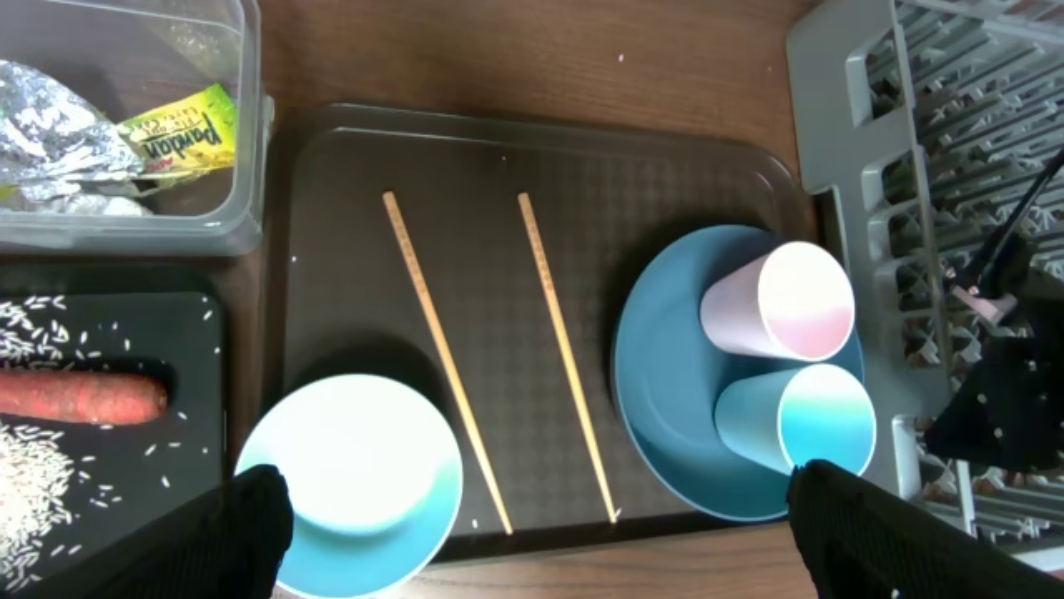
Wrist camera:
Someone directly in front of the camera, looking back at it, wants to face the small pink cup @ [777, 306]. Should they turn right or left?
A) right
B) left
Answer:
B
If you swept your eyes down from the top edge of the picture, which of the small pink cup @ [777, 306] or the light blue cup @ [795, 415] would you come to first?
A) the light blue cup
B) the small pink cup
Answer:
B
